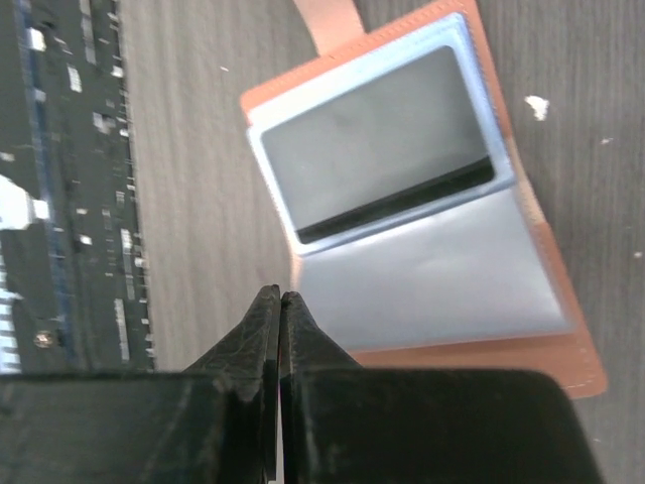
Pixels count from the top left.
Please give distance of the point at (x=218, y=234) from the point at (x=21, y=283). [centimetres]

approximately 14.2 cm

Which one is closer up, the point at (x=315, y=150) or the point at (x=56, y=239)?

the point at (x=315, y=150)

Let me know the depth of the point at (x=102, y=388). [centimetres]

approximately 3.2 cm

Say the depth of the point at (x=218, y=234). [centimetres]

approximately 22.0 cm

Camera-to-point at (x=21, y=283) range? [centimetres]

approximately 25.6 cm

